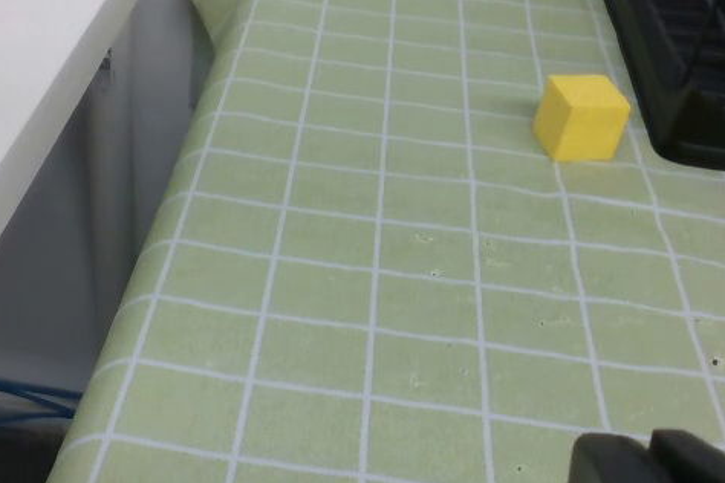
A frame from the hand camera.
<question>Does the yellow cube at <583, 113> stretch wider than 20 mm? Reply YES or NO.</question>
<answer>YES</answer>
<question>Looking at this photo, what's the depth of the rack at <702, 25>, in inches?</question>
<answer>Roughly 21.2 in</answer>
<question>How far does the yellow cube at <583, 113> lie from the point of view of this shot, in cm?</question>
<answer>Roughly 52.3 cm</answer>
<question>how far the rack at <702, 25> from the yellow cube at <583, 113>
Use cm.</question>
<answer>Roughly 9.2 cm</answer>
